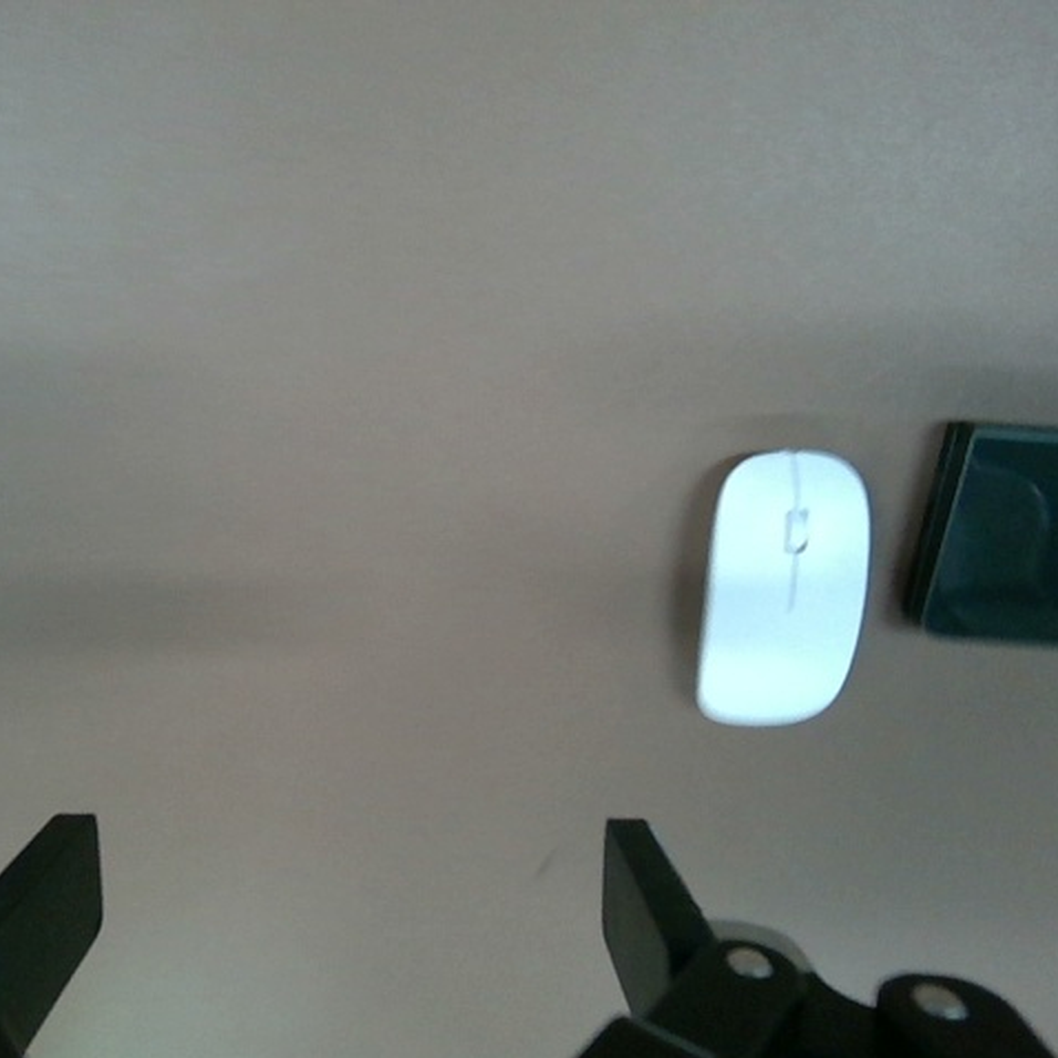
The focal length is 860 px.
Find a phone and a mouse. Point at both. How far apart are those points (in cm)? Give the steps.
Phone: pixel (1012, 534), depth: about 32.0 cm
Mouse: pixel (782, 583), depth: about 31.6 cm
Offset across the image: about 9.1 cm
Depth offset = 32.0 - 31.6 = 0.4 cm
Distance = sqrt(offset across the image^2 + depth offset^2) = sqrt(9.1^2 + 0.4^2) = 9.1 cm
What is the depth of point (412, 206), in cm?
30.5
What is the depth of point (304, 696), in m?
0.366
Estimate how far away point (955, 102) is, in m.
0.288
